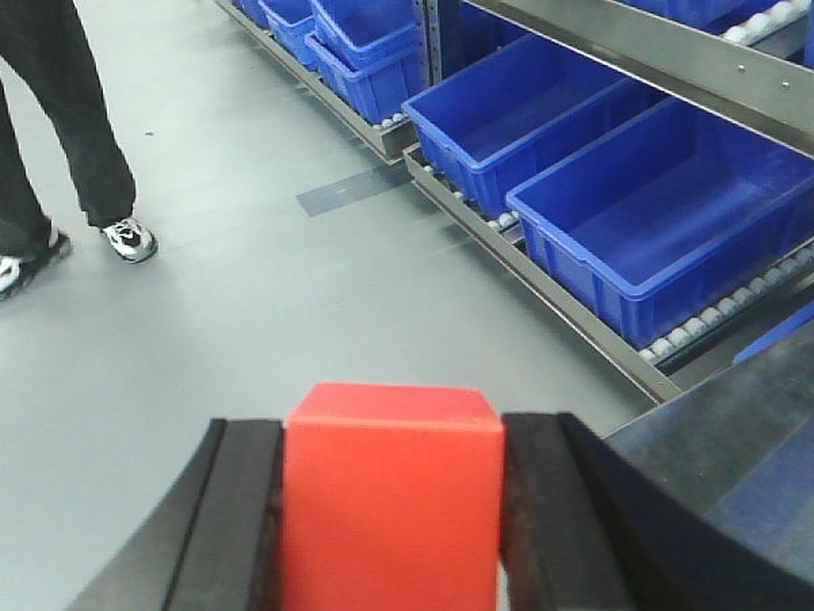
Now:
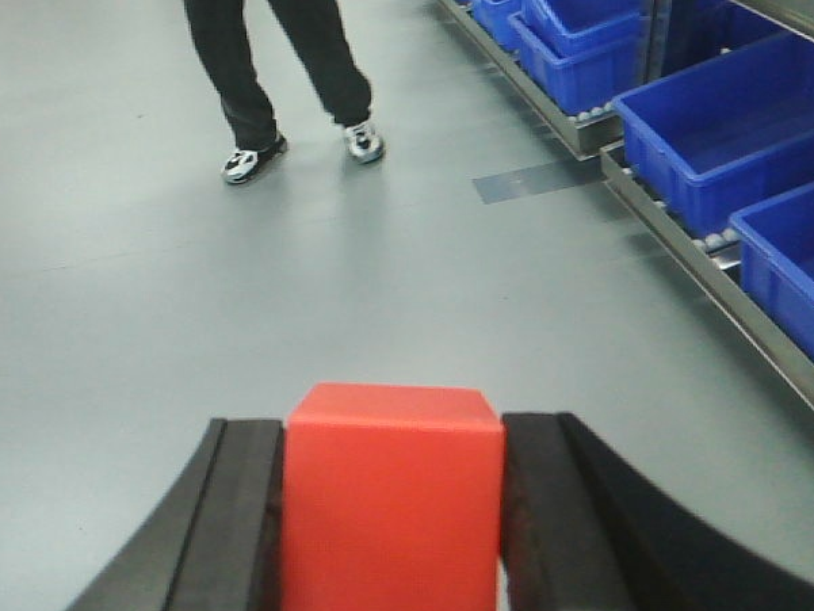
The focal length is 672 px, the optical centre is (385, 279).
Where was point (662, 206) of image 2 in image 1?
[460, 196]
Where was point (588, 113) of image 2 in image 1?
[390, 120]
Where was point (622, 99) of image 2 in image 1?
[410, 104]
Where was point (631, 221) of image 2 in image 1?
[442, 214]
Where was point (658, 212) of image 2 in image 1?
[457, 202]
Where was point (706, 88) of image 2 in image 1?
[482, 87]
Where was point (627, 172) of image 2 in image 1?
[428, 170]
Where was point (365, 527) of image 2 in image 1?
moved
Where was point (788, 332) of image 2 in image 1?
[570, 290]
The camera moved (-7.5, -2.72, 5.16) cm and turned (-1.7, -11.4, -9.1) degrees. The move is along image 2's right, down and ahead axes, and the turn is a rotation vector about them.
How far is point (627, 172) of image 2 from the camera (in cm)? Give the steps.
Match in image 1: (428, 170)
Lens distortion: small
Corrected for the turn = (428, 170) rotated by (1.7, 11.4, 9.1) degrees = (585, 165)
Disparity in x = 585 - 627 = -42 px
Pixels from centre = 585 - 385 = 200 px
Depth = (focal length * move right - pixels from centre * move ahead) / disparity = (672 * (-7.5) - 200 * 5.16) / (-42) = (-5040 - 1032) / (-42) = -6072 / (-42) = 144.6 cm
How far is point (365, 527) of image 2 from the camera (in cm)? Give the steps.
Match in image 1: it moved, so can't triangulate
Depth ~ 10.5 cm
